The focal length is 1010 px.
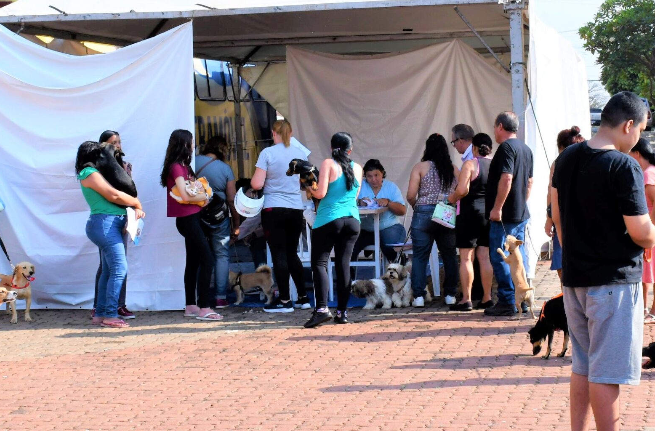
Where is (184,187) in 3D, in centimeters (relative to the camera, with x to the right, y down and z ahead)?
(-136, -27, 968)

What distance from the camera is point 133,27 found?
40.7ft

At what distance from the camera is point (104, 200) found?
9462mm

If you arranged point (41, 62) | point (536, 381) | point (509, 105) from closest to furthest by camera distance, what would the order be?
point (536, 381), point (41, 62), point (509, 105)

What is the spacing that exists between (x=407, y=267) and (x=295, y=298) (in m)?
1.24

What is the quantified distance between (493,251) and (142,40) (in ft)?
17.7

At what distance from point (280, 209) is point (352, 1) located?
7.11ft

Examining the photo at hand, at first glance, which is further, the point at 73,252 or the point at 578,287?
the point at 73,252

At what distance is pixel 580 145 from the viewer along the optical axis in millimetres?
4810

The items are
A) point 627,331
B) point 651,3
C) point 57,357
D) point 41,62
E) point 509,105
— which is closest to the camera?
point 627,331

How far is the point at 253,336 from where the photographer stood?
9163mm

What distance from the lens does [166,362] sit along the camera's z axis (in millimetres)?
8174

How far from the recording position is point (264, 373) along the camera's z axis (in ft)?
25.2

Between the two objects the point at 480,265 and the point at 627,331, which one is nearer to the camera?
the point at 627,331

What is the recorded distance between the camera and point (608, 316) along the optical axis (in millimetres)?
4737

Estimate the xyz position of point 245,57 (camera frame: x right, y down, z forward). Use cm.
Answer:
(-123, -238, 1524)

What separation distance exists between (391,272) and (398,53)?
16.6 feet

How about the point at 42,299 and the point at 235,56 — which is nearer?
the point at 42,299

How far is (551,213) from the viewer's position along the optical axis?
9129 millimetres

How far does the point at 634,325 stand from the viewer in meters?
4.76

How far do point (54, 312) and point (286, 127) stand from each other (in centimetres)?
314

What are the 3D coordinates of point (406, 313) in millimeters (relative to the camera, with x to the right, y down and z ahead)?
(797, 982, 10098)

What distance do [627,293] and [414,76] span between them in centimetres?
954
